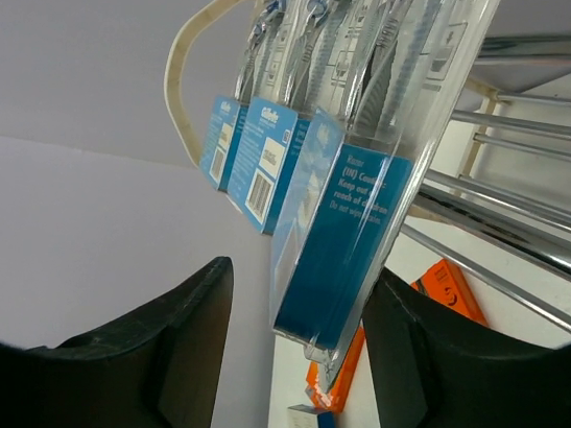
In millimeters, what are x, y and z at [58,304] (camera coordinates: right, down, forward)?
(-464, 185, 852)

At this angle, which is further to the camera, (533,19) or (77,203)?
(77,203)

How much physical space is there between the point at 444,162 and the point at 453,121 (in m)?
0.062

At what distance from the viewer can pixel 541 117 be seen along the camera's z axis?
1.543 ft

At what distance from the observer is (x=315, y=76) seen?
237 mm

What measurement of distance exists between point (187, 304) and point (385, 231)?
63 millimetres

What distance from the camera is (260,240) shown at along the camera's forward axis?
3.537ft

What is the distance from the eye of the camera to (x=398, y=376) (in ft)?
0.292

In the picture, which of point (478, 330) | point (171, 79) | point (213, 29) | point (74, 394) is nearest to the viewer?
point (74, 394)

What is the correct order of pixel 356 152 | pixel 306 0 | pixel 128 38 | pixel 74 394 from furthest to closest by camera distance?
pixel 128 38
pixel 306 0
pixel 356 152
pixel 74 394

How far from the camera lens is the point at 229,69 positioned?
0.546 meters

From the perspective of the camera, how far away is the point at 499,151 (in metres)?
0.524

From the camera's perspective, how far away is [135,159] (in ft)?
3.140

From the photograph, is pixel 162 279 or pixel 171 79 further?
pixel 162 279

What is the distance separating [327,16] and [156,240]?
814mm

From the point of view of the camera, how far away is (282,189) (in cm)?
22.5

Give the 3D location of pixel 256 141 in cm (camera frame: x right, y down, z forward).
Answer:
(-1.8, -4.6, 26.2)

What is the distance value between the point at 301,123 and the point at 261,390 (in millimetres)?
949

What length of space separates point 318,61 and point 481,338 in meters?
0.199

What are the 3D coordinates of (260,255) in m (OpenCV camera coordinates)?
(-0.064, 0.106, 1.073)

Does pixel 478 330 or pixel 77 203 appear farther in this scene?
pixel 77 203

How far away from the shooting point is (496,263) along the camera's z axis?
509 mm

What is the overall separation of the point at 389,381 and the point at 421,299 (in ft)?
0.071
